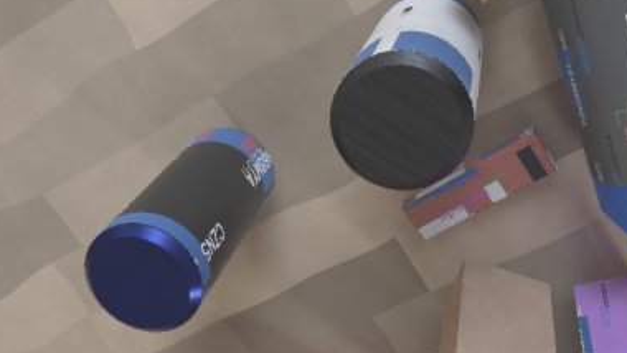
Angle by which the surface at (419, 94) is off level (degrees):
0
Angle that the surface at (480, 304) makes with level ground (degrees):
90
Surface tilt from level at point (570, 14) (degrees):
46
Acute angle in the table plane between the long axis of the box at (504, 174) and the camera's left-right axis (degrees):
36
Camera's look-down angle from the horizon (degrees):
65
